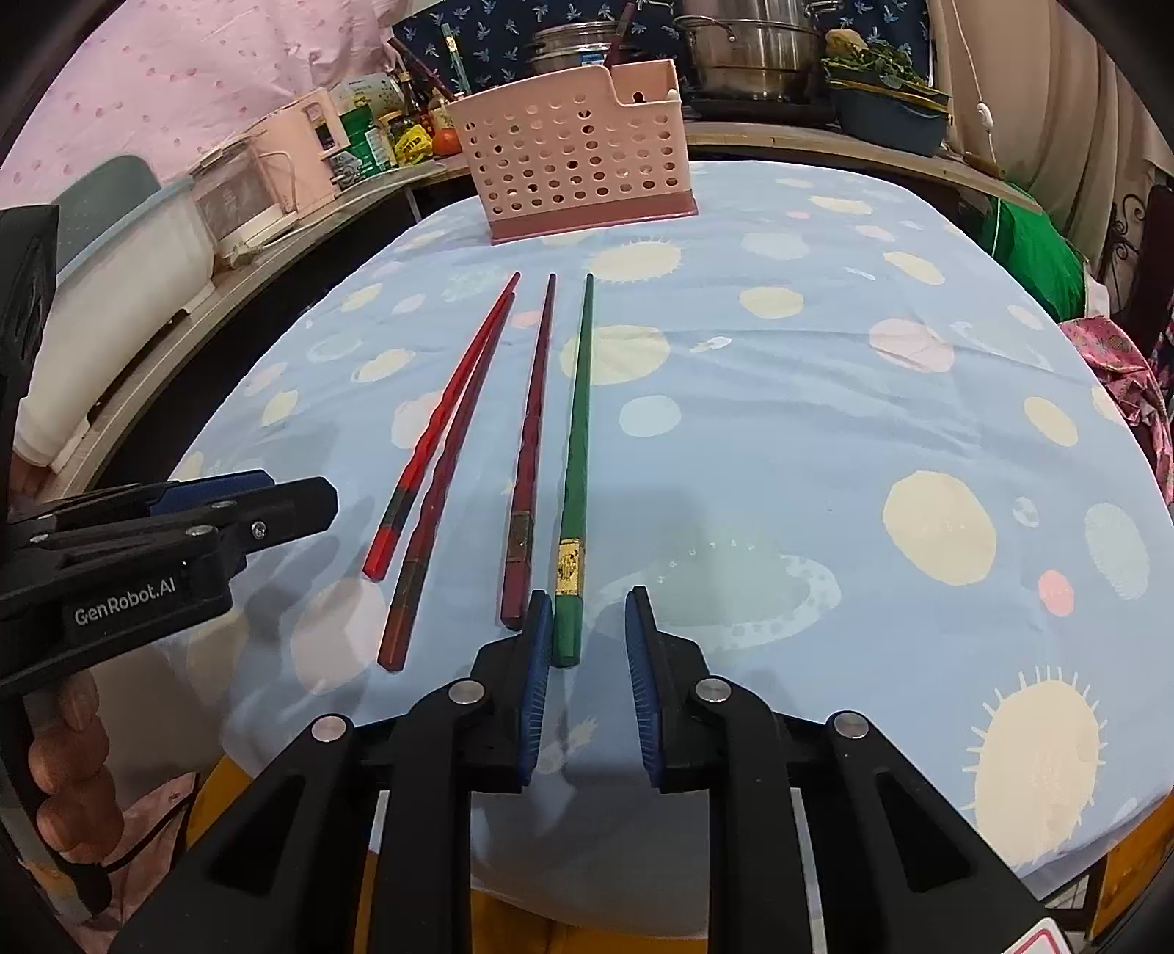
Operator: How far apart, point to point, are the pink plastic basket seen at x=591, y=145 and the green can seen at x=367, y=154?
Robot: 745 millimetres.
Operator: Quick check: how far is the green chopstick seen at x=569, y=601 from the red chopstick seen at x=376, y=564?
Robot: 76 millimetres.
